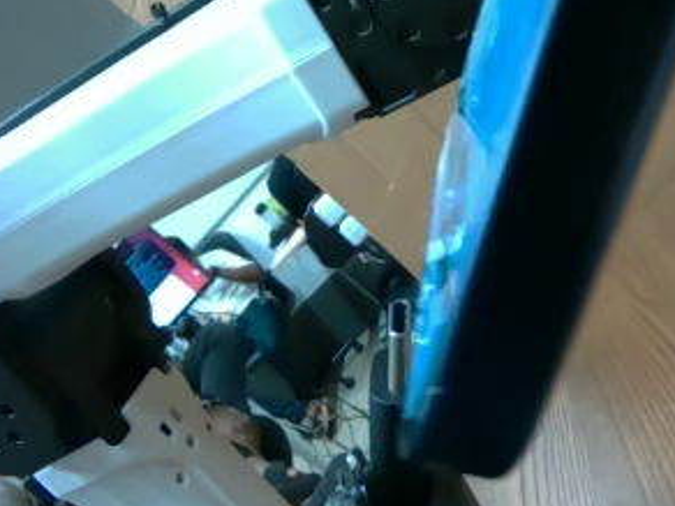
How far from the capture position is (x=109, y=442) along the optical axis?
1.133 ft

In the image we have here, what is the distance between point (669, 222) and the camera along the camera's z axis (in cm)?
77.5

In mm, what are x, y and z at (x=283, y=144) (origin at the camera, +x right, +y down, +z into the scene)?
(-18, -38, 261)

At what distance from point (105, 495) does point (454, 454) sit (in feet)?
1.085

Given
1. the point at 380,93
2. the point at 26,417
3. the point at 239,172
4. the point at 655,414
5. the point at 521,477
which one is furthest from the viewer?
the point at 521,477

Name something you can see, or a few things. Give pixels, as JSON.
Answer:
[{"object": "phone", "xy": [574, 132]}]

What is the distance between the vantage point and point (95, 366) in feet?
1.135

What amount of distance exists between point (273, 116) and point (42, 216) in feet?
0.342

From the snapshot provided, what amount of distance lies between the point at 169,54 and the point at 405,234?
2.144 feet

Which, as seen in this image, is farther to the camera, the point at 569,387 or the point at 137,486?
the point at 569,387

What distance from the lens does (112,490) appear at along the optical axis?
1.185 ft

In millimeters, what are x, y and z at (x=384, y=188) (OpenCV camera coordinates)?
(59, -77, 878)

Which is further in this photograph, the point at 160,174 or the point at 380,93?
the point at 160,174

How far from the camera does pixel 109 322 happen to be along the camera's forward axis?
36.2 centimetres

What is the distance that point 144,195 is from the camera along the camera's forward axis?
0.934 ft

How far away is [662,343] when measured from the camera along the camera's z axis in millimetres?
643

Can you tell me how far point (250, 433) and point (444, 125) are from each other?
45.85 inches

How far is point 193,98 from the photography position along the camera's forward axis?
26.1 cm
